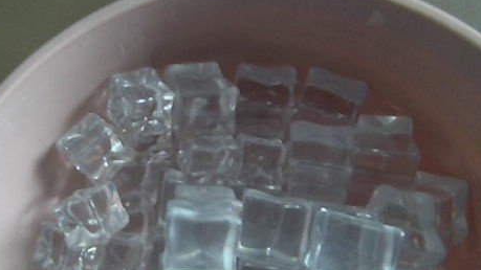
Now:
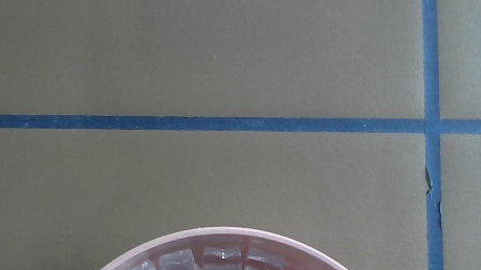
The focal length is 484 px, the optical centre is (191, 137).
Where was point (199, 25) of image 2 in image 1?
out of view
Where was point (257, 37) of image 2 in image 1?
out of view
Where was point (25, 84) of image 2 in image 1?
out of view
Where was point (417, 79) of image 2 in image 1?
out of view
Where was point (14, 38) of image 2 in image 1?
out of view
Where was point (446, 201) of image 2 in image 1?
out of view
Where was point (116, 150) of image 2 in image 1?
out of view
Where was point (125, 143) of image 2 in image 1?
out of view
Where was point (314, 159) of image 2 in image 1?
out of view
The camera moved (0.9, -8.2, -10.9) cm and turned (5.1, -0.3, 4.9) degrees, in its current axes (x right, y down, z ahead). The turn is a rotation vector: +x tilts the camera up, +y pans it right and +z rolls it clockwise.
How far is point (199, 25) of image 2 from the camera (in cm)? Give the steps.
In image 1: out of view, so can't triangulate
Depth ≈ 35.6 cm
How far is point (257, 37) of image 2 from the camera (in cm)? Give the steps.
In image 1: out of view, so can't triangulate
Depth ≈ 35.3 cm
